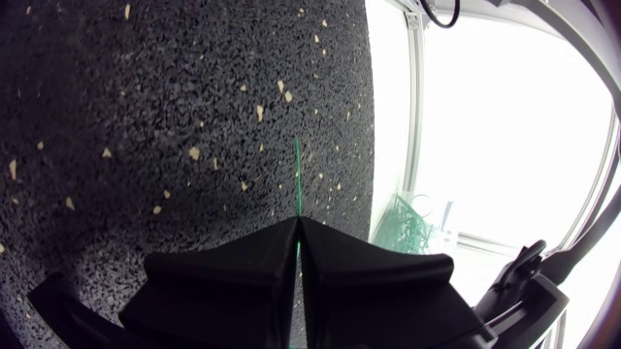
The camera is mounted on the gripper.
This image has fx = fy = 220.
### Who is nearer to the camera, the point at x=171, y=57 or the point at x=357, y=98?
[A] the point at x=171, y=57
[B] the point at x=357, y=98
A

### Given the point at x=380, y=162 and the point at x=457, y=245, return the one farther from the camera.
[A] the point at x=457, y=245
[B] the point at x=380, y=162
A

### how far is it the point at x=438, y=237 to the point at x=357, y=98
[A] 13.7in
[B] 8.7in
A

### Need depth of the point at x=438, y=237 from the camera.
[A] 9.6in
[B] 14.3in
B

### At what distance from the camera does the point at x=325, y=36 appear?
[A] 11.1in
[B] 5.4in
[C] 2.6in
B

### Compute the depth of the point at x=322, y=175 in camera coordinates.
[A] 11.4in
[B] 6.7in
B

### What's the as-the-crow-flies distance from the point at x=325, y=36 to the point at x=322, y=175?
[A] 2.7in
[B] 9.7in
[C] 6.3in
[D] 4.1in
D

